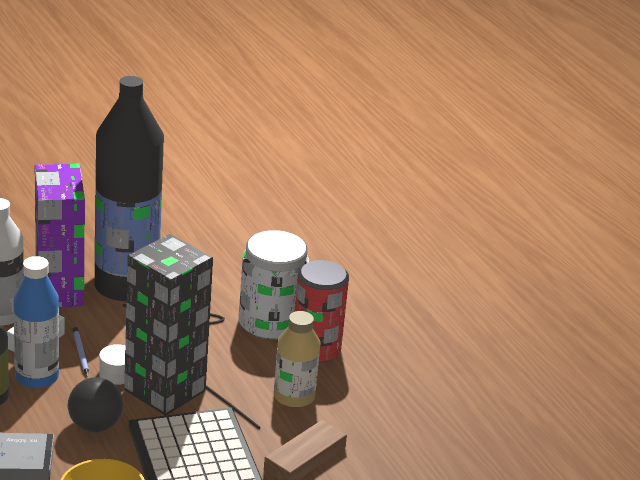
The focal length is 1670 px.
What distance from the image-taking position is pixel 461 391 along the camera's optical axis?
7.041 ft

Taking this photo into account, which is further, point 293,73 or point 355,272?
point 293,73

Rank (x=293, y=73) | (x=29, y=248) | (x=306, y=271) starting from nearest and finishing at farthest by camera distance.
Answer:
(x=306, y=271) < (x=29, y=248) < (x=293, y=73)

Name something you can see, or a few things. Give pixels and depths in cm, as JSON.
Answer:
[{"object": "jar", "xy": [270, 282], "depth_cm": 215.4}, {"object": "ball", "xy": [95, 405], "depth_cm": 197.4}]

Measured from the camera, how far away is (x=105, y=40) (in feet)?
9.620

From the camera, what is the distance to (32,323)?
2027 mm

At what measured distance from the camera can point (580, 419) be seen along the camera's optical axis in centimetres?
211.7

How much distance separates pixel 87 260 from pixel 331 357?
39.7 centimetres

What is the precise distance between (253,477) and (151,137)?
1.566 ft

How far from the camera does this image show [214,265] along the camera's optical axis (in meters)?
2.349

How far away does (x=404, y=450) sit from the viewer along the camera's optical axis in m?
2.035

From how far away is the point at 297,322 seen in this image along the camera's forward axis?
6.696 ft

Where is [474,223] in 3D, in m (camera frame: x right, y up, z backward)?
(0.232, 0.025, -2.505)

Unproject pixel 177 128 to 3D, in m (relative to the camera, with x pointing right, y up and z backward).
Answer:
(-0.229, 0.179, -2.681)

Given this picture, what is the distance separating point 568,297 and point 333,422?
18.20 inches

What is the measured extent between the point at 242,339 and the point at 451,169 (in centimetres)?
58.9

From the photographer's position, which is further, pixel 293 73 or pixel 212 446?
pixel 293 73

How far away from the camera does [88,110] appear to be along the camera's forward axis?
8.884 feet
